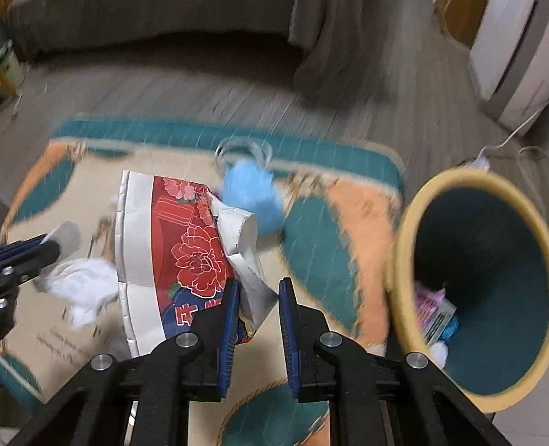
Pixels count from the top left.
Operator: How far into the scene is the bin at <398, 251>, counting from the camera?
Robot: About 21.8 cm.
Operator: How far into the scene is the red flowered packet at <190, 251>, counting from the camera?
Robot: About 12.5 cm.
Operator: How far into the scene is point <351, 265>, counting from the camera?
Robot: About 24.0 cm.
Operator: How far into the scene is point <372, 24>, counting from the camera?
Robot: About 95.4 cm.
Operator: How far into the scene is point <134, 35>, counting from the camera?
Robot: About 74.8 cm.
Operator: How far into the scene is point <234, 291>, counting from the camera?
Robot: About 10.8 cm.
